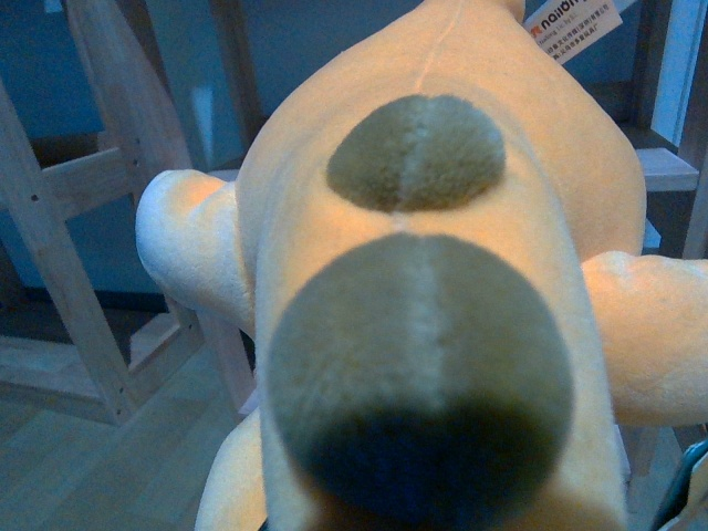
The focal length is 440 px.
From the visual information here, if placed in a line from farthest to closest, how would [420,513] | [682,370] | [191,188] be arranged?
1. [191,188]
2. [682,370]
3. [420,513]

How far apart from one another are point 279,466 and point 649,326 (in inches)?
3.26

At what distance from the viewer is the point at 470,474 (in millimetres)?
54

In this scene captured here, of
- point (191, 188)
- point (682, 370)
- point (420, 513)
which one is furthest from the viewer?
point (191, 188)

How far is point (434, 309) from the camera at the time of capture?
0.059m

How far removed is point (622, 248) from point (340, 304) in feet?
0.294

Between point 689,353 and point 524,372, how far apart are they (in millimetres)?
58

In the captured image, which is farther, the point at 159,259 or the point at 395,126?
the point at 159,259

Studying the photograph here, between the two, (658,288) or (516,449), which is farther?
(658,288)

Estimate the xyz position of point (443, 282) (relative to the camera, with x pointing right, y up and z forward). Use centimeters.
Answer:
(1.2, -0.2, 6.1)

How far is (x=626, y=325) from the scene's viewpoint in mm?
96

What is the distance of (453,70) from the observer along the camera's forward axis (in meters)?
0.103

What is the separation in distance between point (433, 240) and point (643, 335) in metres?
0.063

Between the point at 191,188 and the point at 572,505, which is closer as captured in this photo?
the point at 572,505

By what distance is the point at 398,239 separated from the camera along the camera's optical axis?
0.064 metres

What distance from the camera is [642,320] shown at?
0.312ft

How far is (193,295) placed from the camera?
12.2cm

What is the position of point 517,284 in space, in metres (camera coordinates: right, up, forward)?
(0.023, -0.002, 0.063)

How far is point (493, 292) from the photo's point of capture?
0.062m

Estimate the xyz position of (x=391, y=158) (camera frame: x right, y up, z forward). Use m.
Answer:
(0.005, 0.016, 0.064)

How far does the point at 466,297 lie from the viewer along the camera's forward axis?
0.199 feet

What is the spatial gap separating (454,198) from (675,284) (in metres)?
0.066
